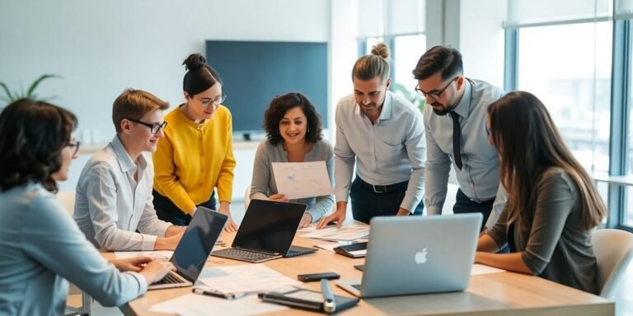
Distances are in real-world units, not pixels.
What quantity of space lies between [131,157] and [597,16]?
10.6ft

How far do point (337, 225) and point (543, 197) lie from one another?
1218mm

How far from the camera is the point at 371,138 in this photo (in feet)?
12.1

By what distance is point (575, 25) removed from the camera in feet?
17.4

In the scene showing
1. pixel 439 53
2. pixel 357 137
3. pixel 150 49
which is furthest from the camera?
pixel 150 49

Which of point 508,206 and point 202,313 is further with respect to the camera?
point 508,206

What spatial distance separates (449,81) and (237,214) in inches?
196

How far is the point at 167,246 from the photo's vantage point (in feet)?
9.66

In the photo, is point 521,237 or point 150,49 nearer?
point 521,237

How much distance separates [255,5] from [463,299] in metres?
6.60

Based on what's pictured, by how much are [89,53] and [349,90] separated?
290 cm

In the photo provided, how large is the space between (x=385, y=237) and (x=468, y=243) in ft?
0.93

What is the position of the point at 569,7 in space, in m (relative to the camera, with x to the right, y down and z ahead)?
(1.71, -1.02, 5.16)

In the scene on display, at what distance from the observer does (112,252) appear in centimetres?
291

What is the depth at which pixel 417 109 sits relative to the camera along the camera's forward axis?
3.75 metres

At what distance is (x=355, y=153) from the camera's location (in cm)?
381

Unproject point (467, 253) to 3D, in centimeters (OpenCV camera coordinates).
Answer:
(46, 29, 229)

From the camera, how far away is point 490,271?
102 inches

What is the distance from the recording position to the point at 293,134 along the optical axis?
3559 mm

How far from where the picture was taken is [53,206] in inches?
80.0

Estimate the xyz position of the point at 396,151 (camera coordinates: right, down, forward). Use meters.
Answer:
(0.39, -0.03, 3.69)

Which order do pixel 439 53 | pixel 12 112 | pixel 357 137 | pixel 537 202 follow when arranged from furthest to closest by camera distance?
1. pixel 357 137
2. pixel 439 53
3. pixel 537 202
4. pixel 12 112

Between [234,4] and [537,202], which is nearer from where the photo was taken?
[537,202]
